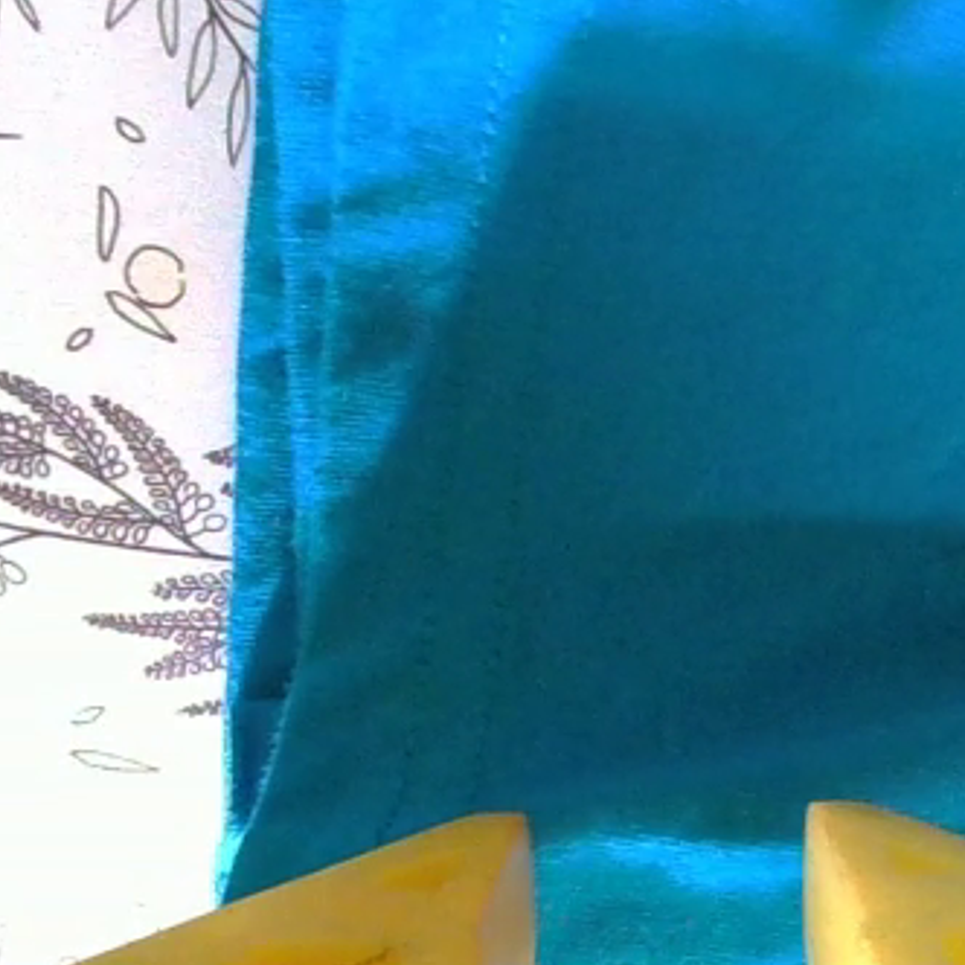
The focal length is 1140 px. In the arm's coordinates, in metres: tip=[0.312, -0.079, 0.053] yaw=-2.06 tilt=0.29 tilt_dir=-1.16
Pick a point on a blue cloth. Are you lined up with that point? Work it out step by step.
Blue cloth: pixel (908, 312)
Going straight down, the gripper lands at: (610, 691)
Error right in the picture ≈ 0.033 m
Error up in the picture ≈ 0.041 m
Picture right, in the arm's axes = (cos(yaw), sin(yaw)) = (cos(-2.06), sin(-2.06)) = (-0.470, -0.883)
Picture up, in the arm's axes = (-sin(yaw), cos(yaw)) = (0.883, -0.470)
Move = error right × picture right + error up × picture up = 0.033 × (-0.470, -0.883) + 0.041 × (0.883, -0.470) = (0.021, -0.048) m
Goal = tip + move = (0.312, -0.079) + (0.021, -0.048) = (0.333, -0.127) m
Distance to move = √(0.021² + (-0.048)²) = 0.052 m
Lined up (within 0.02 m)? 0.052 ≥ 0.02, so no
